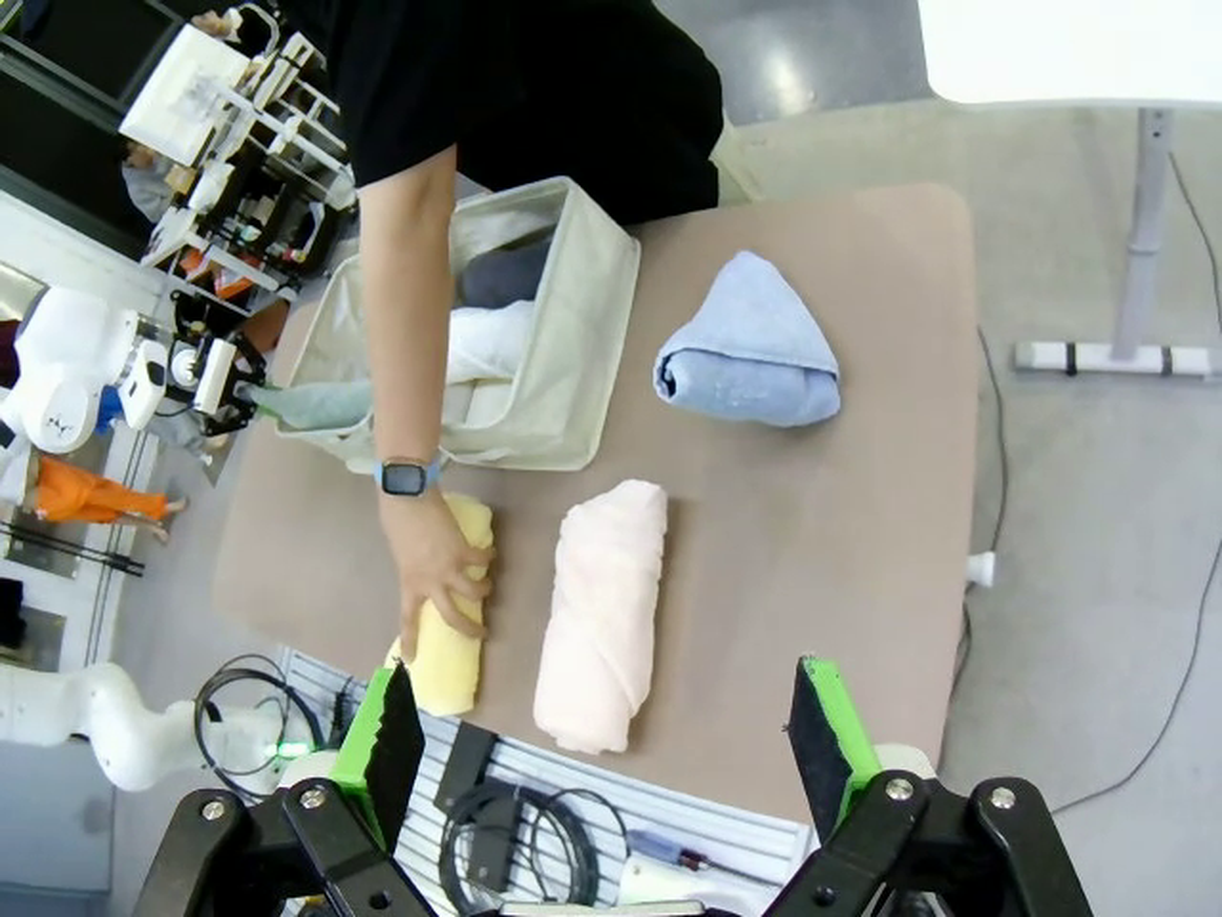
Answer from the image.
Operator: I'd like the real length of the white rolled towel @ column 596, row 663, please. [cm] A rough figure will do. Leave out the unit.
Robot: 24
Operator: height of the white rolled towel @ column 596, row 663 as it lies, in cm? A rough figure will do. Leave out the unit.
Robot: 8
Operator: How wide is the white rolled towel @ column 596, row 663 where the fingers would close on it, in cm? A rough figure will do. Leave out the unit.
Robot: 9
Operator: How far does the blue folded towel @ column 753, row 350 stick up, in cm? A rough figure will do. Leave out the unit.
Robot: 18
